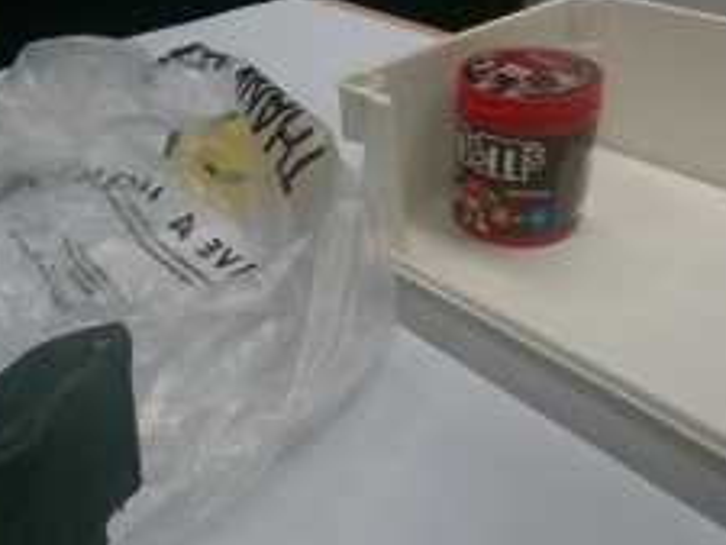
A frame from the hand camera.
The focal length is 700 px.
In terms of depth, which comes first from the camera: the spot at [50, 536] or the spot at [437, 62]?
The spot at [50, 536]
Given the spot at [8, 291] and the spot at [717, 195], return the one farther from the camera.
The spot at [717, 195]
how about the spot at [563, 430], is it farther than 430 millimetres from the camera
No
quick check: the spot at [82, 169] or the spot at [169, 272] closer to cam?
The spot at [169, 272]
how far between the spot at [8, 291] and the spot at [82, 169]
110 millimetres
